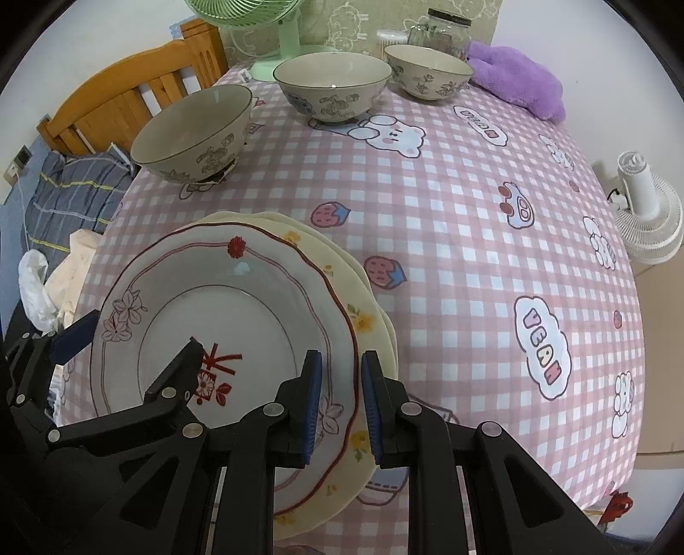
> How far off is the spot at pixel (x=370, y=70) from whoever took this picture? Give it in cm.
22.0
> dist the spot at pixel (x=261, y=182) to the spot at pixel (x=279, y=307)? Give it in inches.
5.7
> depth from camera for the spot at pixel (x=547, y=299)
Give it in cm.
18.4
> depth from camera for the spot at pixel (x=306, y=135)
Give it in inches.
9.8
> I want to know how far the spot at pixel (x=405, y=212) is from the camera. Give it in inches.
8.3
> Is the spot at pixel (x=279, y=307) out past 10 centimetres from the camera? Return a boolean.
true
